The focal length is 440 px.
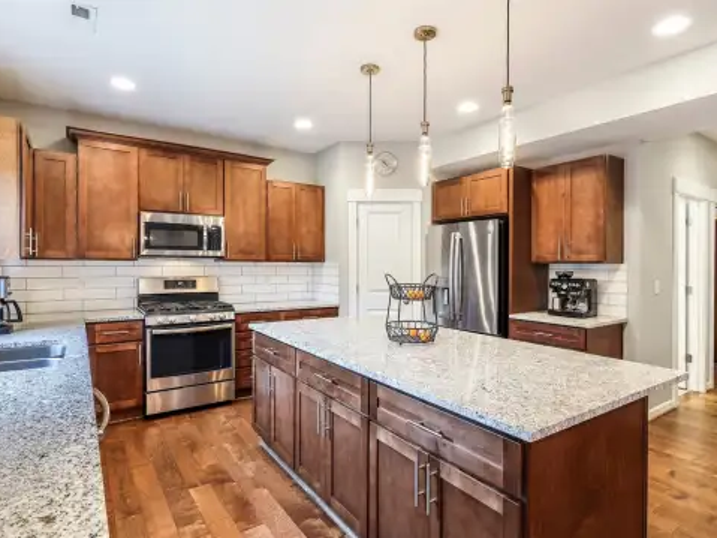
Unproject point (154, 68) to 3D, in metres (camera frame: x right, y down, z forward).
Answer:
(-1.35, -1.34, 3.02)

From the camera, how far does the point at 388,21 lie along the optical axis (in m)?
2.40

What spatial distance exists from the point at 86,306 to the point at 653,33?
467 centimetres

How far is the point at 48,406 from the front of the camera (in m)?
1.41

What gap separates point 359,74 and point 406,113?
844mm

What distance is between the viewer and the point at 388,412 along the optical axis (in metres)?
1.74

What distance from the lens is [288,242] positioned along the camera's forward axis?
474 centimetres

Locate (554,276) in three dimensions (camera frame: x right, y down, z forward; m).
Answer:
(1.86, 0.07, 4.14)

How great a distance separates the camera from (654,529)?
2.14m

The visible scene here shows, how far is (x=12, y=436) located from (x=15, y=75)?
3087mm

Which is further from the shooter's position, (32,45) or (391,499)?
(32,45)

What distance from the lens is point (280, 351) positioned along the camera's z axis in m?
2.68

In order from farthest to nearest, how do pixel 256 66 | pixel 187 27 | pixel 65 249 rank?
pixel 65 249, pixel 256 66, pixel 187 27

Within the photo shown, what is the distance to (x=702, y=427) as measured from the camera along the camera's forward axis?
11.3 feet

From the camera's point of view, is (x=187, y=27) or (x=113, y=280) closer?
(x=187, y=27)

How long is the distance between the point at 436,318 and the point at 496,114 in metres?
1.97

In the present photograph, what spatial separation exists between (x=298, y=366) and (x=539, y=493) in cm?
149

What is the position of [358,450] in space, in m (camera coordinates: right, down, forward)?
(0.00, 0.79, 1.94)

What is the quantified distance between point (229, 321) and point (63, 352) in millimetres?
1634

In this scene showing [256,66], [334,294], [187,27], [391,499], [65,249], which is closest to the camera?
[391,499]

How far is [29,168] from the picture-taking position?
3424 mm

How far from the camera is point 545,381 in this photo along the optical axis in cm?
159

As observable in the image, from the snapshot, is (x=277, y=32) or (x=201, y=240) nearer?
(x=277, y=32)
